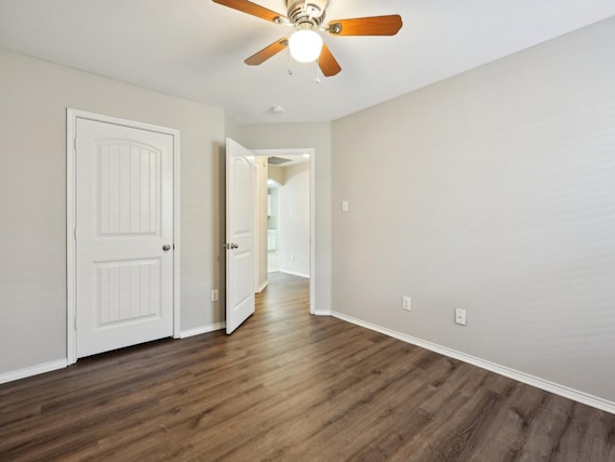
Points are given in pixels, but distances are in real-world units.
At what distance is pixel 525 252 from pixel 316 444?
6.22 ft

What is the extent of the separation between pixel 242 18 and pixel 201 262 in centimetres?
213

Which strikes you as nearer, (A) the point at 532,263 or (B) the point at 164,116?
(A) the point at 532,263

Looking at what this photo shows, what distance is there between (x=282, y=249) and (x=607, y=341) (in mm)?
5472

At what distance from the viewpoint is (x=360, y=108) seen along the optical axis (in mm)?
3138

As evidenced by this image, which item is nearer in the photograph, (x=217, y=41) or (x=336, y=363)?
(x=217, y=41)

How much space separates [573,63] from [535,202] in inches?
35.8

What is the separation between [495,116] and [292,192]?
4.52 metres

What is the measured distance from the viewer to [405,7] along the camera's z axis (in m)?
1.65

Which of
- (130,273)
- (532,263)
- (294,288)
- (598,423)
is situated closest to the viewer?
(598,423)

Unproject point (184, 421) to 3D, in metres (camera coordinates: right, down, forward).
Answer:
(-0.71, 1.09, 1.65)

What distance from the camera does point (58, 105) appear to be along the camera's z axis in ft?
7.19

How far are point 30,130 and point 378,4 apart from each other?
8.31 feet

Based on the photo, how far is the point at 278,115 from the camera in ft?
10.7

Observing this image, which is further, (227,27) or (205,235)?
(205,235)

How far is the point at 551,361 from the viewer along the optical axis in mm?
2009

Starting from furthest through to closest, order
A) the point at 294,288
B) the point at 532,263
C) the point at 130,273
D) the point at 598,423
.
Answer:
the point at 294,288
the point at 130,273
the point at 532,263
the point at 598,423

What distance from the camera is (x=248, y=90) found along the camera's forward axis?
8.72 feet

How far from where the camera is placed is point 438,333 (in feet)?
8.50

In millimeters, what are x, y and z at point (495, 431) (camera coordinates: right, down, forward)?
(1040, 1108, 1628)

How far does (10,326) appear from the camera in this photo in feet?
6.60

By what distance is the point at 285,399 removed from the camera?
1.87 metres

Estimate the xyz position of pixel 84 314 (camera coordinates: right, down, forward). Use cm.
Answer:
(-182, 68, 232)
